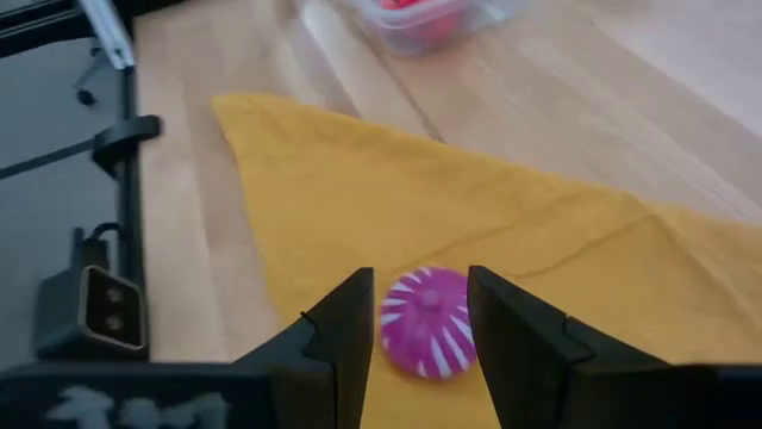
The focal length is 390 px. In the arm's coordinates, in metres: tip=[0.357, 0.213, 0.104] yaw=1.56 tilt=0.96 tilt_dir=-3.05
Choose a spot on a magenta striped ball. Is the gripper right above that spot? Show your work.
Magenta striped ball: pixel (426, 340)
Going straight down, the gripper lands at: (431, 354)
Offset right in the image ~ -0.001 m
Offset up in the image ~ 0.005 m
Image right, in the arm's axes = (cos(yaw), sin(yaw)) = (cos(1.56), sin(1.56)) = (0.011, 1.000)
Image up, in the arm's axes = (-sin(yaw), cos(yaw)) = (-1.000, 0.011)
Move = offset right * image right + offset up * image up = -0.001 * (0.011, 1.000) + 0.005 * (-1.000, 0.011) = (-0.005, -0.001) m
New position = tip + move = (0.357, 0.213) + (-0.005, -0.001) = (0.352, 0.212) m
Distance to move = sqrt((-0.005)**2 + (-0.001)**2) = 0.005 m
Lined up (within 0.02 m)? 0.005 < 0.02, so yes
